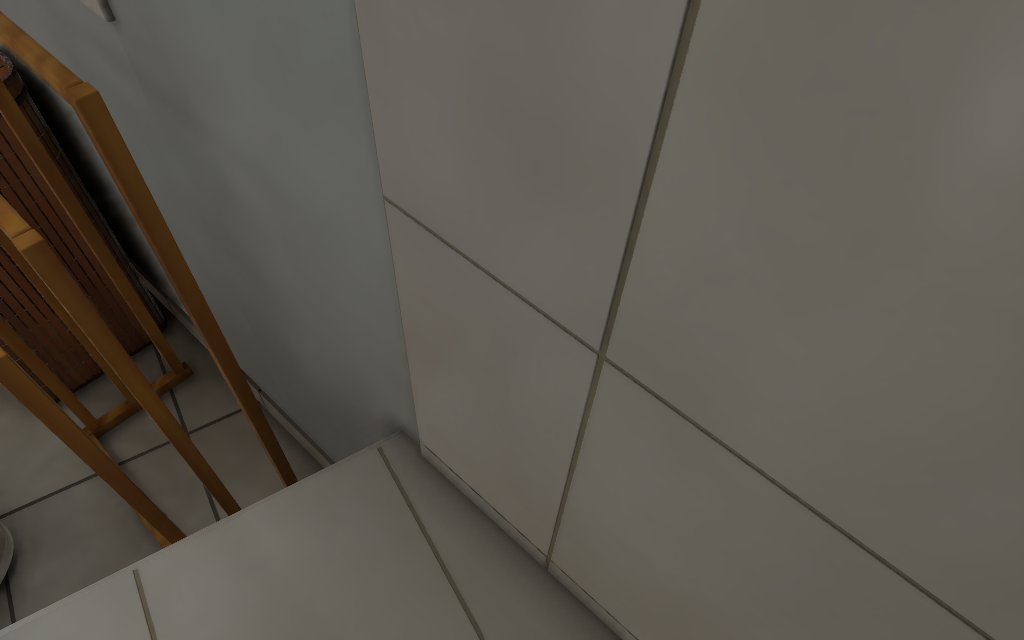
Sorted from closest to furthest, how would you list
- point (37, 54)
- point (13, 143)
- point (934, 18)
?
point (934, 18) → point (37, 54) → point (13, 143)

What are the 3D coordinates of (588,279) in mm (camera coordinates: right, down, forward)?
(39, -21, 340)

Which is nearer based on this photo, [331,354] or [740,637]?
[740,637]

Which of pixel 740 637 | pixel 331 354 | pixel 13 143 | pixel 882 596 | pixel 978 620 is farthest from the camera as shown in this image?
pixel 13 143

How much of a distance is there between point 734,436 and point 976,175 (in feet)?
0.581

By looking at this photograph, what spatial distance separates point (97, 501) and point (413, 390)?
0.906 metres

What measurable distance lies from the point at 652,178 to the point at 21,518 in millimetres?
1360

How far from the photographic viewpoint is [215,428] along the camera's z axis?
1304mm

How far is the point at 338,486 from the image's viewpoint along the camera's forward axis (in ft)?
2.366

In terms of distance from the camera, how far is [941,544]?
278mm

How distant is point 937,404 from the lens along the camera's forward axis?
0.239 meters

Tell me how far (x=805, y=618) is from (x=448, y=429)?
34.3 centimetres

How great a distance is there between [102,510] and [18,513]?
144 millimetres

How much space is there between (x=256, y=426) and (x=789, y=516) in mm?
797

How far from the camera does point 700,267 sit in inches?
11.06

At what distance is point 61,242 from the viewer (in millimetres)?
1142

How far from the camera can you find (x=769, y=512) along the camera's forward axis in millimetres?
350

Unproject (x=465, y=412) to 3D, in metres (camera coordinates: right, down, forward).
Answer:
(-0.040, 0.079, 0.574)

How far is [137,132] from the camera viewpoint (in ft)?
2.644

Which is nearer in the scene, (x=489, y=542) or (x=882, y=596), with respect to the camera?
(x=882, y=596)

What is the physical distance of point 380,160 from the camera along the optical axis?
418mm

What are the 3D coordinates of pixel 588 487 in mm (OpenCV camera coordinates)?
(56, 122, 489)

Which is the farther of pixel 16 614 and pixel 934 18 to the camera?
pixel 16 614
